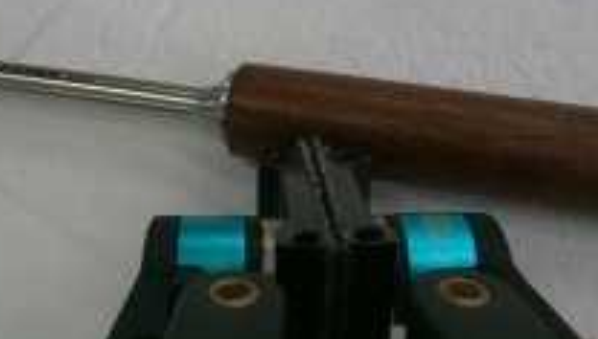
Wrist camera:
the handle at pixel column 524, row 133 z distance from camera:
10.7 cm
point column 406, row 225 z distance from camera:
8.3 cm
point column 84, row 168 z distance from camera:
11.9 cm
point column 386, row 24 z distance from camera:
13.1 cm
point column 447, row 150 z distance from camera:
10.5 cm
